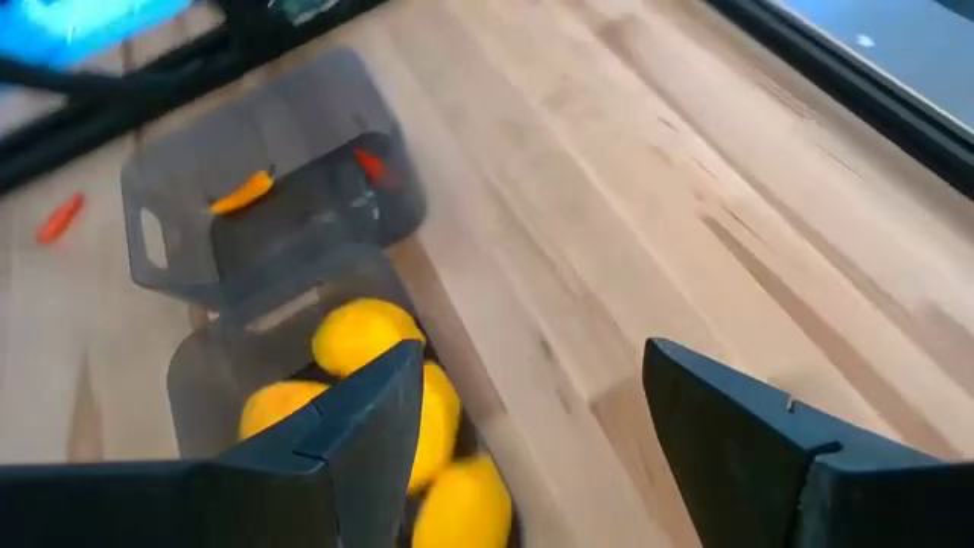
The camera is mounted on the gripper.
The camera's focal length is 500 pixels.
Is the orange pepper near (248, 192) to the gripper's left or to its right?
Left
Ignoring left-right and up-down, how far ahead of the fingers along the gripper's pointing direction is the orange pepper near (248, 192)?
12.5 inches
